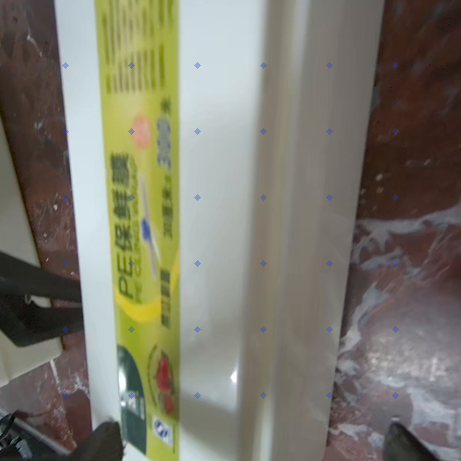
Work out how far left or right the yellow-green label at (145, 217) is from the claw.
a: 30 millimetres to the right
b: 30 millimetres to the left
b: 30 millimetres to the left

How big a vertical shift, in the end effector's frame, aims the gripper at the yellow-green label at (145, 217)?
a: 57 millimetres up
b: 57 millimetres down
a: 57 millimetres up

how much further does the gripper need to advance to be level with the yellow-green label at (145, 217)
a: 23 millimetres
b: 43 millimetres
a: 23 millimetres

